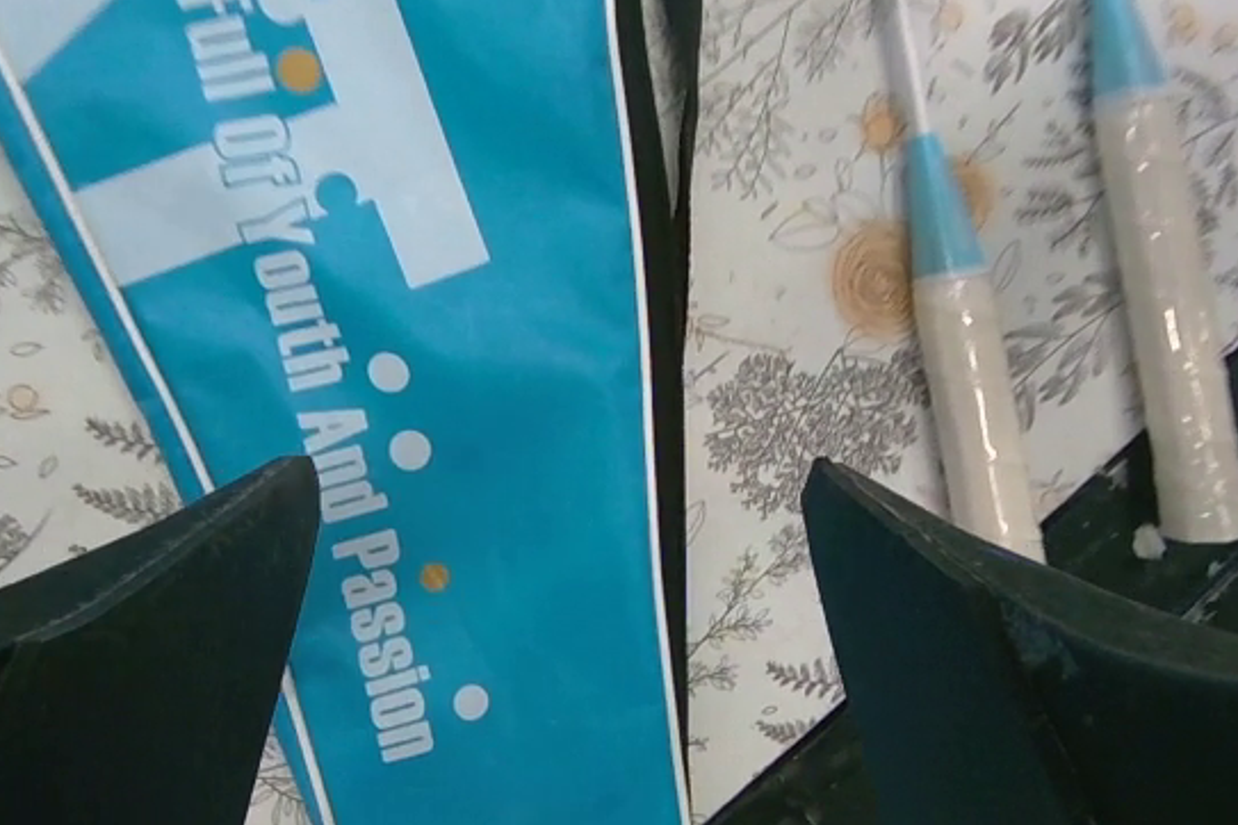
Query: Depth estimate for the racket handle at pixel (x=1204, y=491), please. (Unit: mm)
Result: The z-distance from the camera to the racket handle at pixel (x=1204, y=491) is 310mm.
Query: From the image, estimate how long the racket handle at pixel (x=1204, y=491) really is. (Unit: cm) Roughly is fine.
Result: The true length of the racket handle at pixel (x=1204, y=491), not its pixel size, is 16cm.
